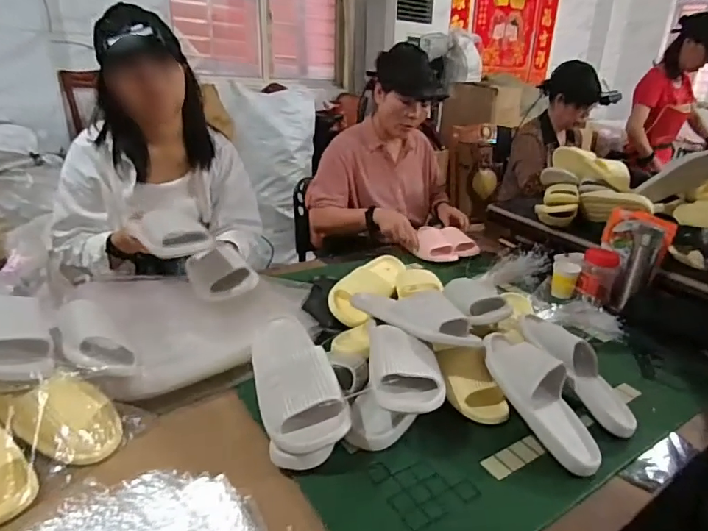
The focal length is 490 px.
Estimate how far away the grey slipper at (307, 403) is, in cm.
73.8
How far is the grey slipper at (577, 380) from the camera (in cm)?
86.6
